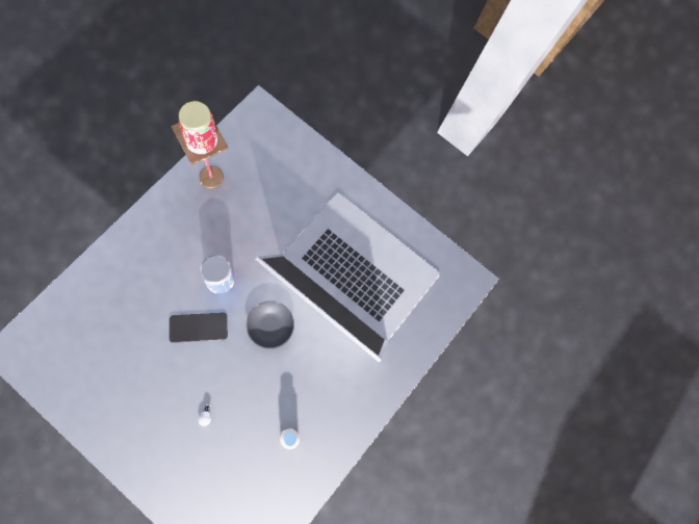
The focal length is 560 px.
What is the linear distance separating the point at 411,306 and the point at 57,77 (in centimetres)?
196.5

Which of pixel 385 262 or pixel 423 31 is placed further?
pixel 423 31

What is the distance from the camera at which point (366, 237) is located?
59.14 inches

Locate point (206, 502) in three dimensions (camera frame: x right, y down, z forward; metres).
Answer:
(-0.337, 0.567, 1.290)

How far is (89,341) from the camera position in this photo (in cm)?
135.3

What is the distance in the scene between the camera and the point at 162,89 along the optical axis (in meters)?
2.443

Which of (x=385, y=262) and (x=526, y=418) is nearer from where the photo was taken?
(x=385, y=262)

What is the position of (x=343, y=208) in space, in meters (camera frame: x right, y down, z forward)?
(-0.016, -0.146, 1.517)

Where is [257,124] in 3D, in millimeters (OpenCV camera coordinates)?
(-262, -392, 1566)

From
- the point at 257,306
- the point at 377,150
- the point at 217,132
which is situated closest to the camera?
the point at 217,132

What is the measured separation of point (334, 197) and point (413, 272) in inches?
11.72

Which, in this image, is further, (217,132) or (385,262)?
(385,262)

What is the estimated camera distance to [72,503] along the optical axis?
1.963 meters

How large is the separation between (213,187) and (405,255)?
0.550 meters

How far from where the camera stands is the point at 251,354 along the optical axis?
139.4 cm

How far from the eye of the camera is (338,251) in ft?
4.860

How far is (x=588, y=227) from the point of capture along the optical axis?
98.85 inches

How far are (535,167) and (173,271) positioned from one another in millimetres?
1780

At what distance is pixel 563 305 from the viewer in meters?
2.398

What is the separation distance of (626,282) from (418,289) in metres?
1.407

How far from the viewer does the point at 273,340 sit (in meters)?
1.403

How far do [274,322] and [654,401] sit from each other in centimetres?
175.1

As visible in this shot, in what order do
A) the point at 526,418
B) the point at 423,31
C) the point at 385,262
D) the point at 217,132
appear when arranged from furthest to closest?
the point at 423,31 → the point at 526,418 → the point at 385,262 → the point at 217,132
